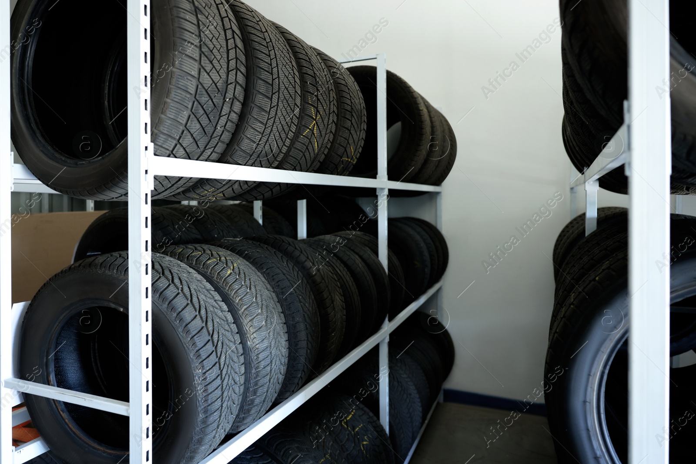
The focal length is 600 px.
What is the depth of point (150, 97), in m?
1.723
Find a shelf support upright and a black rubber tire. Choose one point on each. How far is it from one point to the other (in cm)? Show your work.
Shelf support upright: at (383, 225), depth ≈ 329.9 cm
Black rubber tire: at (249, 323), depth ≈ 200.9 cm
Offset across the image ≈ 62.3 cm
Depth offset = 329.9 − 200.9 = 129.0 cm
Distance = √(offset across the image² + depth offset²) = √(62.3² + 129.0²) = 143.3 cm
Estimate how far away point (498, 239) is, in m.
4.687
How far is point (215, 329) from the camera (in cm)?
185.3
